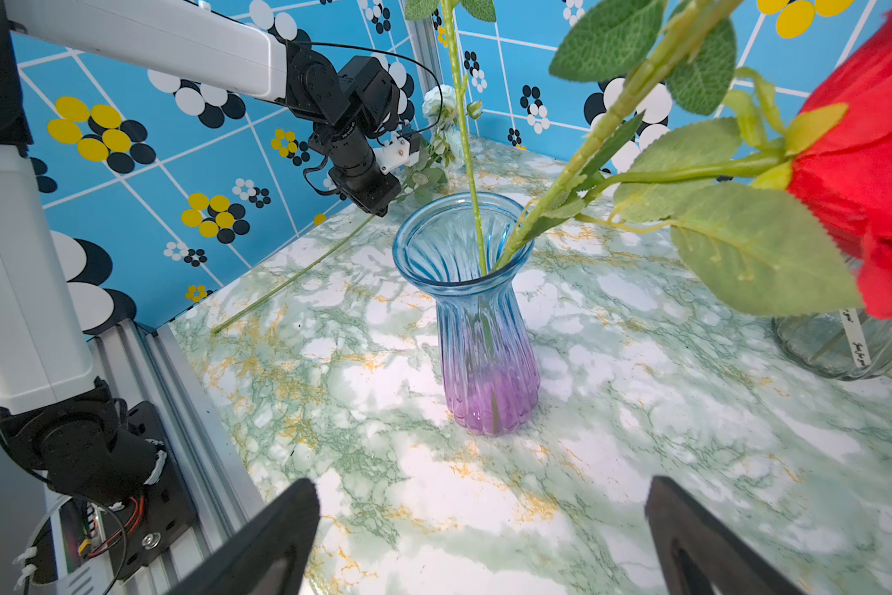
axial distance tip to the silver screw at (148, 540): 13.8cm
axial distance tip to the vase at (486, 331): 16.7cm
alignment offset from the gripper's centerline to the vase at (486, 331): Right 0.8cm; down 5.1cm
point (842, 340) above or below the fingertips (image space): Above
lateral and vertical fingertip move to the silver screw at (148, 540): Left 32.0cm; down 25.7cm
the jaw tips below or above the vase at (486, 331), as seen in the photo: Below
